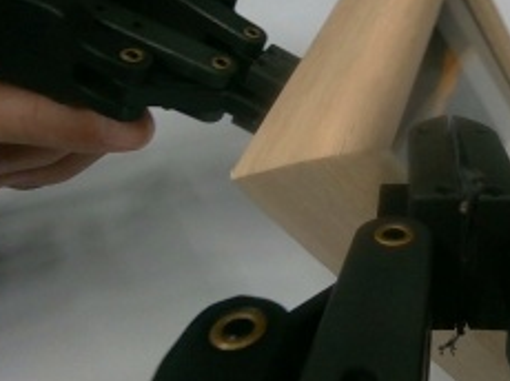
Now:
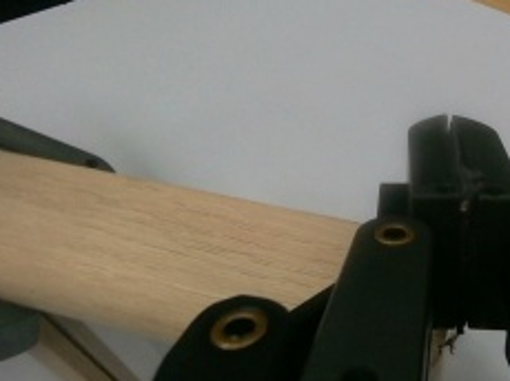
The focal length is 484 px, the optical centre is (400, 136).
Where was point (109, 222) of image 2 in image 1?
moved
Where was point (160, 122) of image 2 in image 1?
hidden
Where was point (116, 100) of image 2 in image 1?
hidden
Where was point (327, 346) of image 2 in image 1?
on the gripper
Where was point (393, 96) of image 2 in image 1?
out of view
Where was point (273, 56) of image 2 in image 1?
hidden
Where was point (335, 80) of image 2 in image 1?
hidden
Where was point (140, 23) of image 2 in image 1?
out of view
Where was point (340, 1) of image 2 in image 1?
out of view
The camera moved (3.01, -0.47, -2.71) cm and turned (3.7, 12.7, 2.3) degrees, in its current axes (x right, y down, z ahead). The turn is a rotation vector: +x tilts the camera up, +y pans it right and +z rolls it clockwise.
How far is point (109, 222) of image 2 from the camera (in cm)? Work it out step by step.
In image 1: it moved, so can't triangulate
Depth by eye ≈ 10.8 cm
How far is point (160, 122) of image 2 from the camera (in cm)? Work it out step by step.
In image 1: hidden, so can't triangulate
Depth by eye ≈ 31.4 cm
